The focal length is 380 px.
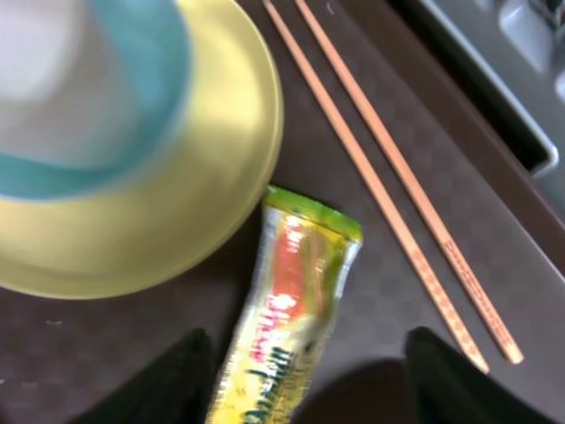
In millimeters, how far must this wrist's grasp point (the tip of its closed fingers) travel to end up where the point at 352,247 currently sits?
108

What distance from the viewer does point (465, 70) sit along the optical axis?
204 millimetres

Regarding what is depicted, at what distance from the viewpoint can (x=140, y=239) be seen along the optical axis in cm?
20.2

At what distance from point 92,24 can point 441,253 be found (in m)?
0.192

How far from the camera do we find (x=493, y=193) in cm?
21.2

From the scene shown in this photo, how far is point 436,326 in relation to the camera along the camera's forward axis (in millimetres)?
200

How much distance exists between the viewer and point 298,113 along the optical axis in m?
0.218

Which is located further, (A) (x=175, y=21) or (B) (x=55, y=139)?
(A) (x=175, y=21)

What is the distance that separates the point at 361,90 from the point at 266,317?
0.138m

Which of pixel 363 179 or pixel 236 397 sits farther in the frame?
pixel 363 179

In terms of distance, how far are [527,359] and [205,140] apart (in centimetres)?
21.1

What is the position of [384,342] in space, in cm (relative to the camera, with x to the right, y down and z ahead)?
(5.4, 6.9, 19.9)

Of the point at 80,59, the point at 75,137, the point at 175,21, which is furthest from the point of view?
the point at 175,21

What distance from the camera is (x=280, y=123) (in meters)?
0.200

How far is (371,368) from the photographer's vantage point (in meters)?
0.197

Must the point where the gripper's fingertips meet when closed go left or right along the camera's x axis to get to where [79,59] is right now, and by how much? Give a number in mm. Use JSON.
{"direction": "left", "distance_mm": 73}

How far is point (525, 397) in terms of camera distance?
194 millimetres

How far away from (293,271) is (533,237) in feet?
0.457

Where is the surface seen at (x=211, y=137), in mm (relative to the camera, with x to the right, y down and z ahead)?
(-38, -40, 208)

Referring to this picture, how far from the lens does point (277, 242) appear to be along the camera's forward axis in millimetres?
192

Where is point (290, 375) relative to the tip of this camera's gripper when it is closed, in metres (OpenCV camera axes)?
(-0.001, 0.044, 0.088)

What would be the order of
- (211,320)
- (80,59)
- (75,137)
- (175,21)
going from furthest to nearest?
(211,320) > (175,21) > (75,137) > (80,59)

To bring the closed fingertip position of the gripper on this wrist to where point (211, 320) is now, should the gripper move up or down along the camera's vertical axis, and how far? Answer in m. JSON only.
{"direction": "down", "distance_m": 0.022}

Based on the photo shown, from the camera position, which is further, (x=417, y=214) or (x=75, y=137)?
(x=417, y=214)

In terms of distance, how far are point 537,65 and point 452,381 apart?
0.563ft

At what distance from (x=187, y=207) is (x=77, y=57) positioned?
9.0 cm

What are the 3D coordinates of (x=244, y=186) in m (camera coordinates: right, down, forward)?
(-0.019, -0.013, 0.198)
